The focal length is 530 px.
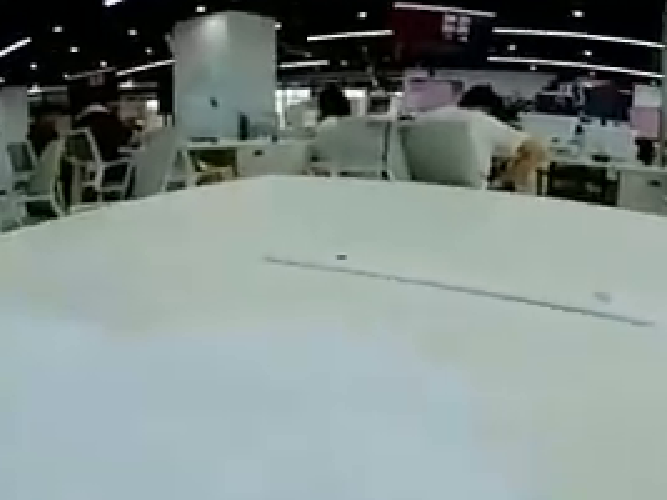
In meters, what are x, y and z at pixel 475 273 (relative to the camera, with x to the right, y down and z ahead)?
(0.106, 0.016, 0.382)

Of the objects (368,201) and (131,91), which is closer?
(368,201)

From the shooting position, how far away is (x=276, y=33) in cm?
576.8

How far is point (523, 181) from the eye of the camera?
235.9 cm

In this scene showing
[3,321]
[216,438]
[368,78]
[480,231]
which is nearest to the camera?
[216,438]

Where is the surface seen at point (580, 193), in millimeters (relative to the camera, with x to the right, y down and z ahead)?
(1423, -370, 2818)

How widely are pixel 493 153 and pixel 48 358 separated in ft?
7.422

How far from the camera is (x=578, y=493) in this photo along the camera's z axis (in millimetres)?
140

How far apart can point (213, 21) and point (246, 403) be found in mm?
6031

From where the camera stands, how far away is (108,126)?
425.2 centimetres

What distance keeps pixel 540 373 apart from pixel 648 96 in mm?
6023

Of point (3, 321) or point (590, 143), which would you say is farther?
point (590, 143)

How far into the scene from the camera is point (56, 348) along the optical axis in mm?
253

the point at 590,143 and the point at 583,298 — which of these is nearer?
the point at 583,298

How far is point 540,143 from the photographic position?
7.503 ft

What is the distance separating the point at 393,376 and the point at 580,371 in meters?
0.091

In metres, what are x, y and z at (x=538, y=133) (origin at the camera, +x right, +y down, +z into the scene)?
(1.321, -0.800, 3.219)

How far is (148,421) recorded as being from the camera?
0.609ft

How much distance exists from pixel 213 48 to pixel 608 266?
576.8 cm

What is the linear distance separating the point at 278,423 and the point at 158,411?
5.0cm

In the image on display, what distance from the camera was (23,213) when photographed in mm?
2805

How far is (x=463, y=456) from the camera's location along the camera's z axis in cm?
16.4

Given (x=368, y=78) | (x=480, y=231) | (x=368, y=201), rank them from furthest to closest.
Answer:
(x=368, y=78)
(x=368, y=201)
(x=480, y=231)
